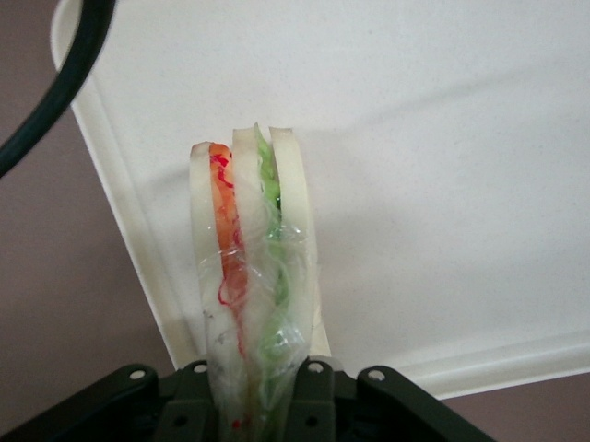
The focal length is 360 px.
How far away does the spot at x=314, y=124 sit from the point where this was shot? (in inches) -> 7.4in
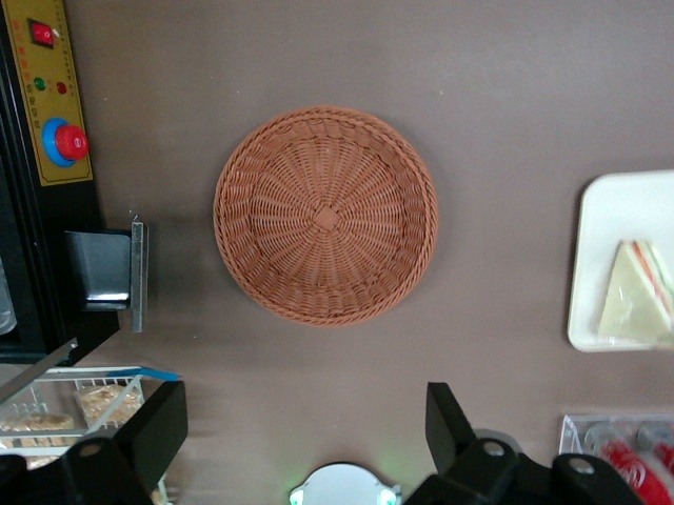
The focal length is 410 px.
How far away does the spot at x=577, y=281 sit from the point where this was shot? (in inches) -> 23.3in
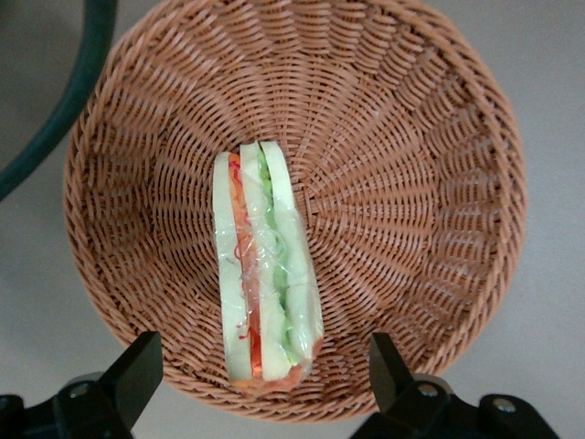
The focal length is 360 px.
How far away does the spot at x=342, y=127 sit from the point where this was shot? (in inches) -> 9.7in
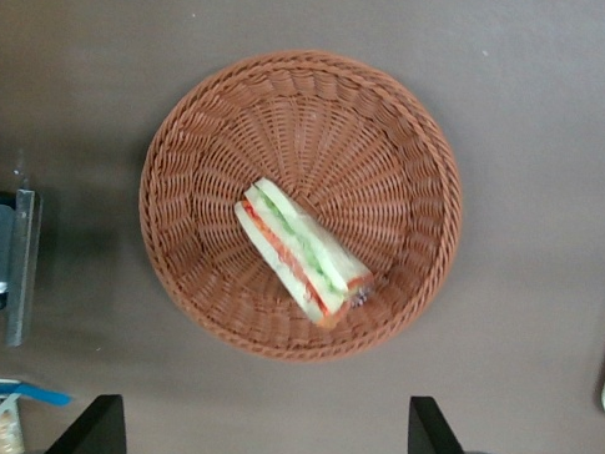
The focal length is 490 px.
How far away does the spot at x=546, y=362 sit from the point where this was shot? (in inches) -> 20.9in
